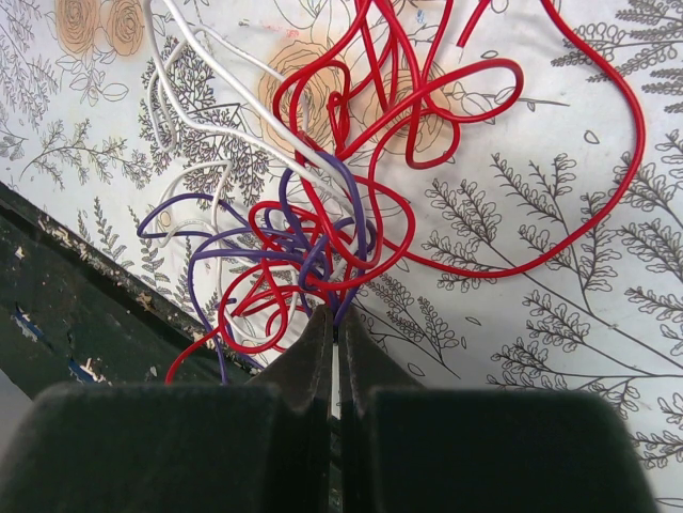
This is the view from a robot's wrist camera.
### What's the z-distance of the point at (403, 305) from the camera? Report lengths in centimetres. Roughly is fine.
That's 14 cm.

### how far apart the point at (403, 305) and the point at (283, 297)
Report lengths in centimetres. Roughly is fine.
Roughly 4 cm.

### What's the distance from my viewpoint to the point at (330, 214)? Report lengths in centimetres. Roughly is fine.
15 cm from the camera.

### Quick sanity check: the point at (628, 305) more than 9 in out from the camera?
nope

